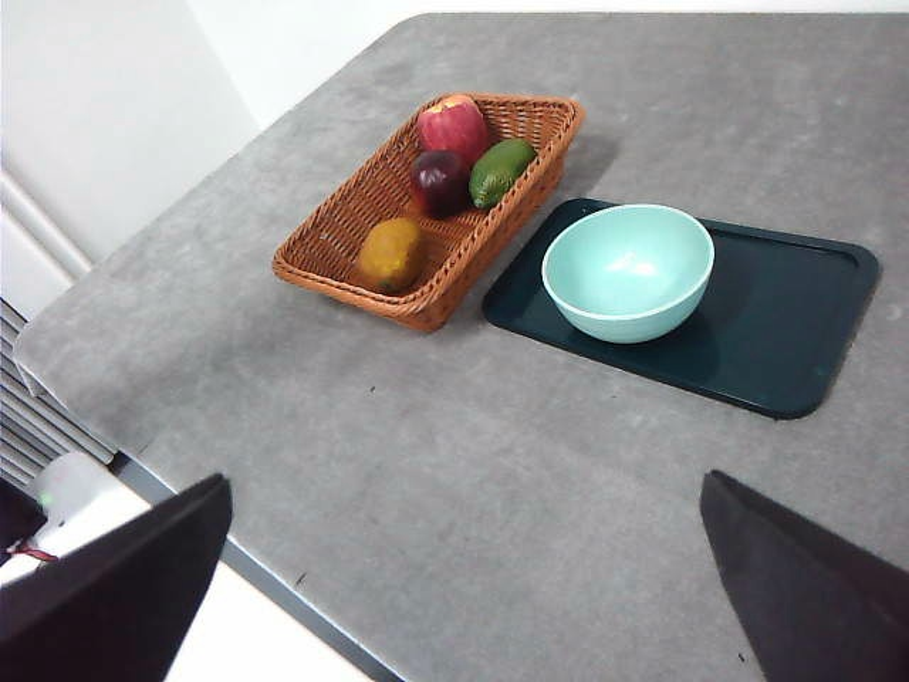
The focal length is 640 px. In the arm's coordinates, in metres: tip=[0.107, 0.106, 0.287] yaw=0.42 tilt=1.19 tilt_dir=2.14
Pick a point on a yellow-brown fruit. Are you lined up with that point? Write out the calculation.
Yellow-brown fruit: pixel (391, 252)
Going straight down, the gripper lands: below the image
Error right in the image ≈ -0.136 m
Error up in the image ≈ 0.374 m
Image right, in the arm's axes = (cos(yaw), sin(yaw)) = (cos(0.42), sin(0.42)) = (0.913, 0.408)
Image up, in the arm's axes = (-sin(yaw), cos(yaw)) = (-0.408, 0.913)
Move = error right × image right + error up × image up = -0.136 × (0.913, 0.408) + 0.374 × (-0.408, 0.913) = (-0.277, 0.286) m
Target = tip + move = (0.107, 0.106) + (-0.277, 0.286) = (-0.170, 0.392) m
Distance to move = √((-0.277)² + 0.286²) = 0.398 m
Lined up (within 0.02 m)? 0.398 ≥ 0.02, so no
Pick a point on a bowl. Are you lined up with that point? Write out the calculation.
Bowl: pixel (627, 273)
Going straight down, the gripper lands: below the image
Error right in the image ≈ 0.050 m
Error up in the image ≈ 0.332 m
Image right, in the arm's axes = (cos(yaw), sin(yaw)) = (cos(0.42), sin(0.42)) = (0.913, 0.408)
Image up, in the arm's axes = (-sin(yaw), cos(yaw)) = (-0.408, 0.913)
Move = error right × image right + error up × image up = 0.050 × (0.913, 0.408) + 0.332 × (-0.408, 0.913) = (-0.090, 0.324) m
Target = tip + move = (0.107, 0.106) + (-0.090, 0.324) = (0.017, 0.430) m
Distance to move = √((-0.090)² + 0.324²) = 0.336 m
Lined up (within 0.02 m)? 0.336 ≥ 0.02, so no
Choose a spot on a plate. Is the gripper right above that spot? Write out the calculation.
Plate: pixel (796, 326)
Going straight down, the gripper lands: below the image
Error right in the image ≈ 0.149 m
Error up in the image ≈ 0.259 m
Image right, in the arm's axes = (cos(yaw), sin(yaw)) = (cos(0.42), sin(0.42)) = (0.913, 0.408)
Image up, in the arm's axes = (-sin(yaw), cos(yaw)) = (-0.408, 0.913)
Move = error right × image right + error up × image up = 0.149 × (0.913, 0.408) + 0.259 × (-0.408, 0.913) = (0.030, 0.297) m
Target = tip + move = (0.107, 0.106) + (0.030, 0.297) = (0.137, 0.403) m
Distance to move = √(0.030² + 0.297²) = 0.299 m
Lined up (within 0.02 m)? 0.299 ≥ 0.02, so no
